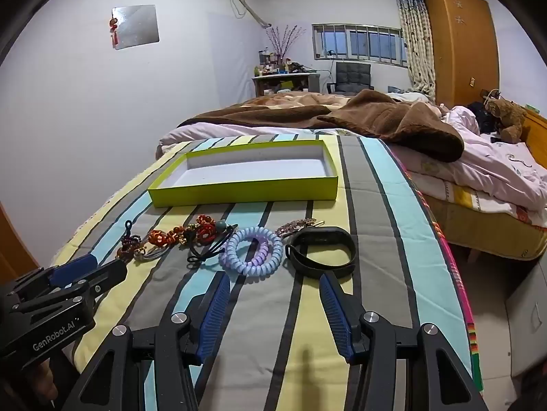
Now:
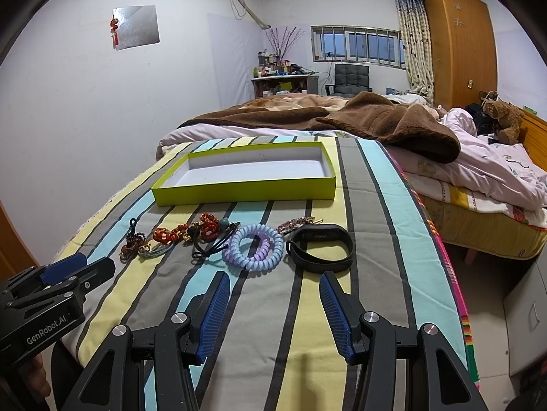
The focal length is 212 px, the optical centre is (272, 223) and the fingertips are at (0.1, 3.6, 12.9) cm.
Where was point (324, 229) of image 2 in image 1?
[326, 232]
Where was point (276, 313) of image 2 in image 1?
[274, 322]
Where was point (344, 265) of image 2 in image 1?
[346, 271]
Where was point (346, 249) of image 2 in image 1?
[348, 253]
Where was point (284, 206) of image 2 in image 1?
[284, 207]
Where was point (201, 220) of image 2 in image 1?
[198, 222]
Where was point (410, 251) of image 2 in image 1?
[415, 255]
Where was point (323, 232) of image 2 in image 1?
[324, 235]
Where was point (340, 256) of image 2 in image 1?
[342, 261]
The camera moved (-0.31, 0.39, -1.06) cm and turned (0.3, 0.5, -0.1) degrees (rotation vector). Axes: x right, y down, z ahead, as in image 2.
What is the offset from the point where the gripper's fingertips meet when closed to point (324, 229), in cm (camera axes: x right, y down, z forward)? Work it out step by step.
Match in image 1: (326, 232)
Lens distortion: small
Without the rotation = (326, 232) rotated by (-0.3, -0.5, 0.1) degrees = (324, 233)
Parallax in y = 233 - 229 = 4 px, too small to triangulate
Depth ≈ 21.4 cm
Right of the camera = (x - centre x) × depth / focal length = (324 - 272) × 21.4 / 212 = 5.2 cm
Down from the camera = (y - centre y) × depth / focal length = (229 - 223) × 21.4 / 212 = 0.6 cm
Offset = (right, down, depth) - fingertips = (5.2, 0.6, 21.4) - (0.1, 3.6, 12.9) = (5.1, -3.0, 8.5) cm
Is that point where the fingertips would close? no
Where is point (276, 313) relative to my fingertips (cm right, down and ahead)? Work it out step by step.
Match in image 1: (274, 322)
Lens distortion: too large to triangulate
Depth ≈ 16.1 cm
Right of the camera ≈ 0.3 cm
Down from the camera ≈ 7.3 cm
Offset = (right, down, depth) - fingertips = (0.3, 7.3, 16.1) - (0.1, 3.6, 12.9) = (0.2, 3.7, 3.2) cm
Is that point where the fingertips would close? no
